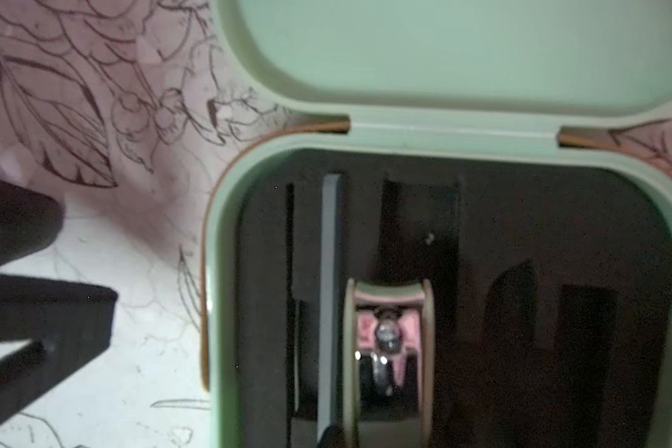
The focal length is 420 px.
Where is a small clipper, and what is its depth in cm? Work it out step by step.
Pixel: (388, 343)
Edge pixels: (346, 436), (428, 436)
Span in the image = 428 - 346 = 82 px
Actual span ≈ 1.7 cm
Distance from the camera = focal length · actual span / span in the image = 420 · 1.7 / 82 = 8.7 cm
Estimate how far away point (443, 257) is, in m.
0.098
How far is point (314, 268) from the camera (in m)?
0.098
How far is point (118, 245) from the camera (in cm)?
12.1
